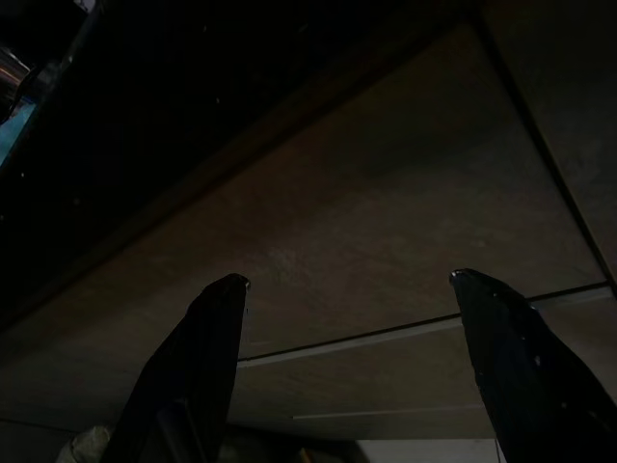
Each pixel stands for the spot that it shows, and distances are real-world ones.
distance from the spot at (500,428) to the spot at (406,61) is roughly 95mm
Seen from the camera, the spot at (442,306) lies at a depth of 243mm.
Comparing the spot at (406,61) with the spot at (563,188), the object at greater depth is the spot at (563,188).
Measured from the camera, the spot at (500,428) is 80mm away.
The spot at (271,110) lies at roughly 111mm from the camera.
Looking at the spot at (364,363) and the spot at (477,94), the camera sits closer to the spot at (477,94).
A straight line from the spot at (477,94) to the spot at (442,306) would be 156mm long.
